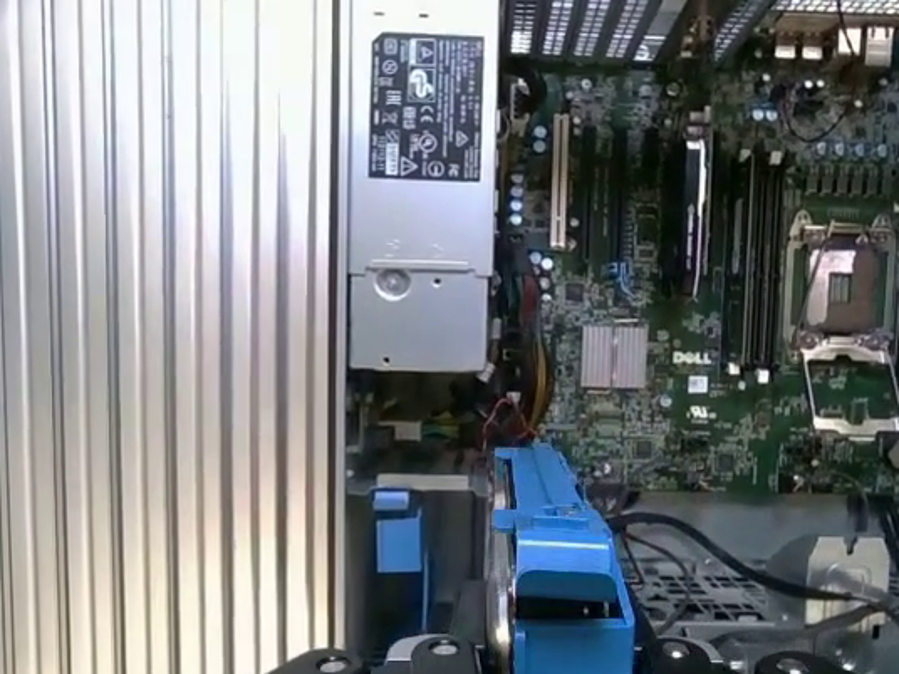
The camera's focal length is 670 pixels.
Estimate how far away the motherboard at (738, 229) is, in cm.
44.6
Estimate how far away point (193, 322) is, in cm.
46.1
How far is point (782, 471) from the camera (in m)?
0.456
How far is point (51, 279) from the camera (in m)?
0.458
